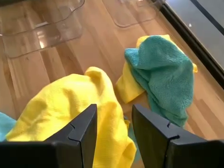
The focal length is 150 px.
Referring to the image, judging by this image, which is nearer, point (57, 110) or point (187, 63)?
point (57, 110)

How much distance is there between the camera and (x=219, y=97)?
15.90 inches

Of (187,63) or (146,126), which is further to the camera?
(187,63)

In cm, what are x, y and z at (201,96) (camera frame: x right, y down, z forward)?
(22.8, 3.3, 40.0)

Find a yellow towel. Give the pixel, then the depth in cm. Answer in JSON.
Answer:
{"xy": [71, 107], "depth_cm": 28.7}

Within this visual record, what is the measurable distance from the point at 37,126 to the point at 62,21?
1.122 ft

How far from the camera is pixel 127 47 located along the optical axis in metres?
0.443

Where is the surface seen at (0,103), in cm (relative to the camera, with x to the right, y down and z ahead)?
(-26.8, 4.8, 34.2)

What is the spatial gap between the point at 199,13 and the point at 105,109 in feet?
6.592

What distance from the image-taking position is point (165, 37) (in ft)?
1.456

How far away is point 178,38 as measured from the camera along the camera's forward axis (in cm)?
47.1

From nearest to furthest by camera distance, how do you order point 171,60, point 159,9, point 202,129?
point 171,60, point 202,129, point 159,9

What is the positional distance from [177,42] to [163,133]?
0.459 metres

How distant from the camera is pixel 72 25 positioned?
18.10 inches

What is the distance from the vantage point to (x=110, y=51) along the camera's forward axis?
1.419 feet

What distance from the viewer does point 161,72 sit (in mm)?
345

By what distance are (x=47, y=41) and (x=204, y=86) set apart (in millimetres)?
451

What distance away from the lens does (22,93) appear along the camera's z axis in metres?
0.358
